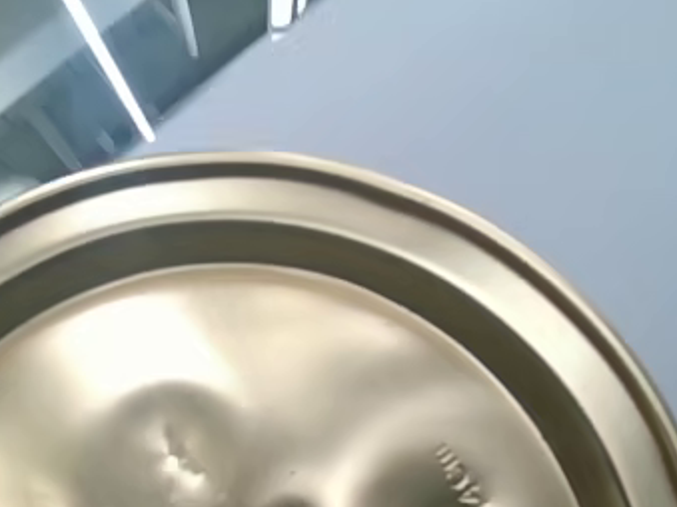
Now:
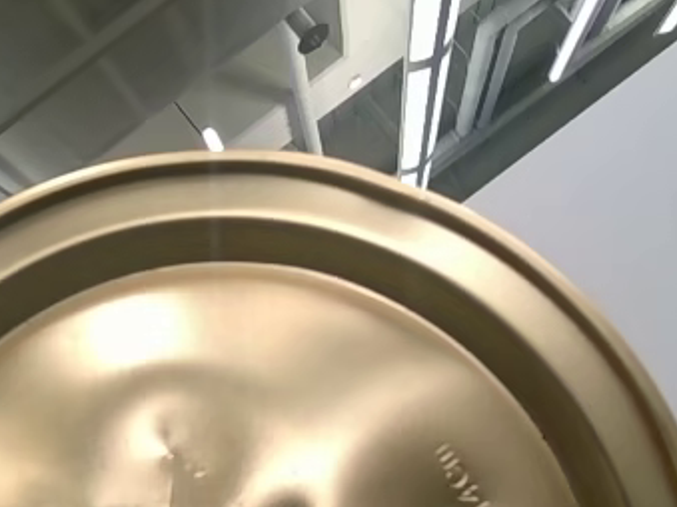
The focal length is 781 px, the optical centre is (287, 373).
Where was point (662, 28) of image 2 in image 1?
out of view
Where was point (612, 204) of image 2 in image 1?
[460, 18]
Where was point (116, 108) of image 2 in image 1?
out of view
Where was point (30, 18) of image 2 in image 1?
out of view
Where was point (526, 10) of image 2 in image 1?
out of view
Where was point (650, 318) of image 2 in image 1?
[495, 141]
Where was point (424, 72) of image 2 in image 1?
out of view
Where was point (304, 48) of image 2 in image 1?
out of view
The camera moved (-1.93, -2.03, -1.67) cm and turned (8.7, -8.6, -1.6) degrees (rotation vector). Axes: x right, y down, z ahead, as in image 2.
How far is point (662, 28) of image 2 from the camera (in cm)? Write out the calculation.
Match in image 1: out of view, so can't triangulate
Depth by eye ≈ 208.8 cm
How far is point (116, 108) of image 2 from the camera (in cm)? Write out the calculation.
Match in image 1: out of view, so can't triangulate
Depth by eye ≈ 128.2 cm
